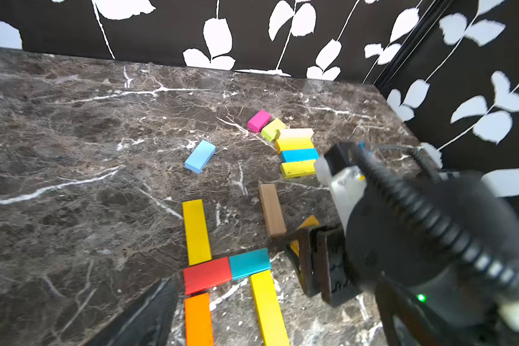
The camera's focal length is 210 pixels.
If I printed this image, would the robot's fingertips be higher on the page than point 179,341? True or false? true
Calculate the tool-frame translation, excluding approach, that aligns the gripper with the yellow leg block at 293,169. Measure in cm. right by 4.3 and down by 10.8
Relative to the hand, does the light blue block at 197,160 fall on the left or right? left
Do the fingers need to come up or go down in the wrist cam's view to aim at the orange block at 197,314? down
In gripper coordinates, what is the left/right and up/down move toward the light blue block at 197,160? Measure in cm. left by 13.6 and down by 6.8
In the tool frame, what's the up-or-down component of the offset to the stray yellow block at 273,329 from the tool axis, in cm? down by 21.0
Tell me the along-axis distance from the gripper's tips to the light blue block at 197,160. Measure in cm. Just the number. 27.6
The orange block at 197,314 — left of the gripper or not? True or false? true
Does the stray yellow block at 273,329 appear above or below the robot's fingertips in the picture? below
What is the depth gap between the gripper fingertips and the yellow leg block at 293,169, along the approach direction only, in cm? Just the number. 32.3
